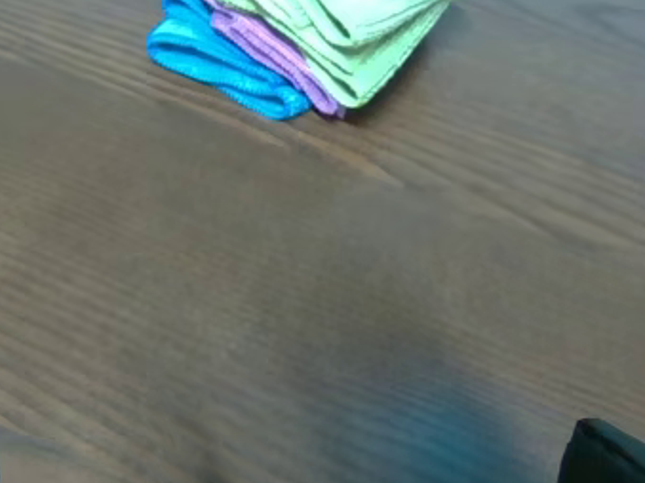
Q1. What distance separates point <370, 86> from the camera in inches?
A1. 12.0

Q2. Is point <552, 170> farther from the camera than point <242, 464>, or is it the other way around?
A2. point <552, 170>

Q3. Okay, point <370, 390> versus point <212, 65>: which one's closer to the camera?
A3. point <370, 390>

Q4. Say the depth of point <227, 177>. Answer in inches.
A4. 11.7

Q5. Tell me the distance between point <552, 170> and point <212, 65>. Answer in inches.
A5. 7.6

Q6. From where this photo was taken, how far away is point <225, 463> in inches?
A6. 8.4

